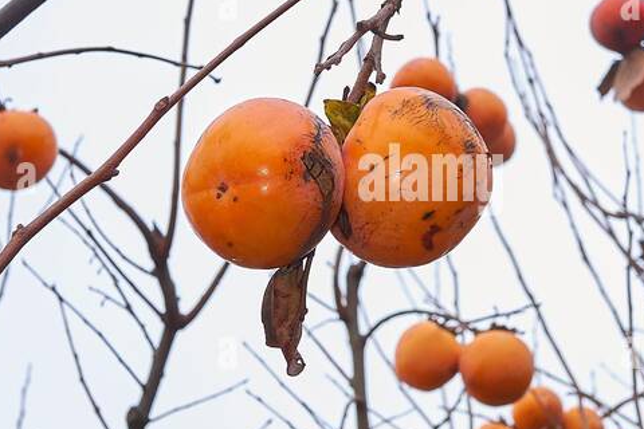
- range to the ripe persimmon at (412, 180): 72.1 centimetres
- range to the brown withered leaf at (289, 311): 74.0 centimetres
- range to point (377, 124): 72.8 centimetres
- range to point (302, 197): 71.3 centimetres
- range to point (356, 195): 73.9 centimetres
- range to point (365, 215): 73.8 centimetres
